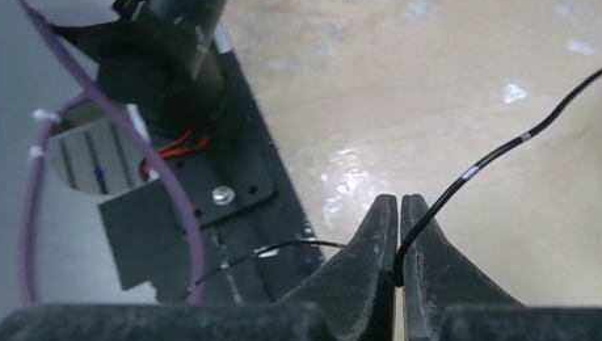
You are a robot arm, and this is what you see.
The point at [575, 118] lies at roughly 40 cm from the camera.
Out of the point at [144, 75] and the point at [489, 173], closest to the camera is the point at [144, 75].
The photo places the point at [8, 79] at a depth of 48 cm.
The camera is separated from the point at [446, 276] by 9 cm.
